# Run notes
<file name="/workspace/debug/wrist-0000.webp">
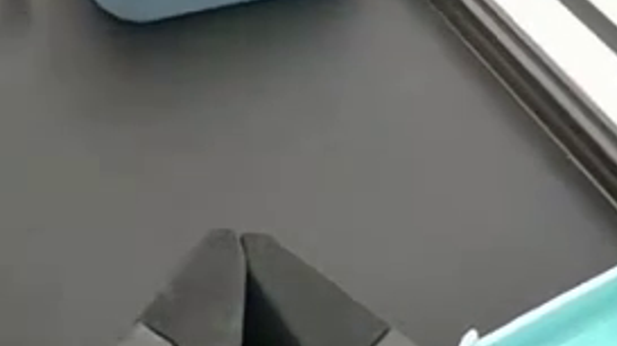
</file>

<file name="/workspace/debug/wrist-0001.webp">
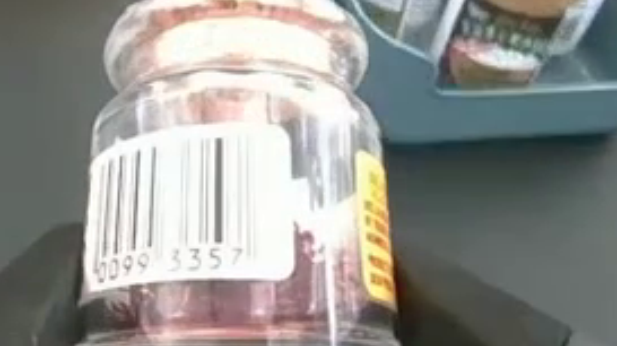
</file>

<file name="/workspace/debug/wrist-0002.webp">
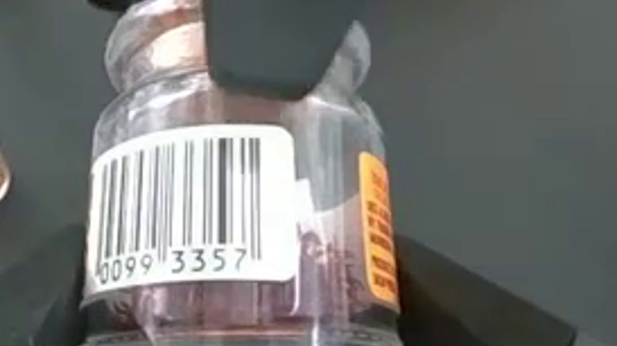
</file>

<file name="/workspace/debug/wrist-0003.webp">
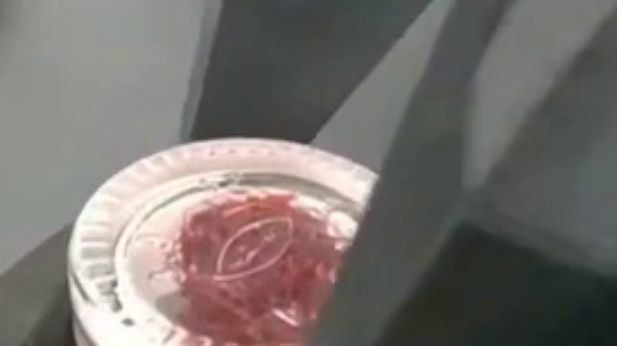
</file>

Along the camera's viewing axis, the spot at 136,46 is 0.279 meters out.
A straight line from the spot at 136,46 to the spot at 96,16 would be 0.025 meters long.
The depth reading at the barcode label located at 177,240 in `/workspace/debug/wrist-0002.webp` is 0.081 meters.
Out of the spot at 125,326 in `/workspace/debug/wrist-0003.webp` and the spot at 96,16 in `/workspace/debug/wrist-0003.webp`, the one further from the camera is the spot at 96,16 in `/workspace/debug/wrist-0003.webp`.
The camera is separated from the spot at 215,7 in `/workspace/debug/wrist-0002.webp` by 0.079 meters.
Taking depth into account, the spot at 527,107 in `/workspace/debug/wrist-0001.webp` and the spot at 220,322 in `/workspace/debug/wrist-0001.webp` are 0.367 meters apart.
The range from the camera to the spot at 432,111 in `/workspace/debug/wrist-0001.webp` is 0.405 meters.
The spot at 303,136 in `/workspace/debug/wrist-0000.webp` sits 0.392 meters from the camera.
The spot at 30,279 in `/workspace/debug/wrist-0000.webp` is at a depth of 0.316 meters.
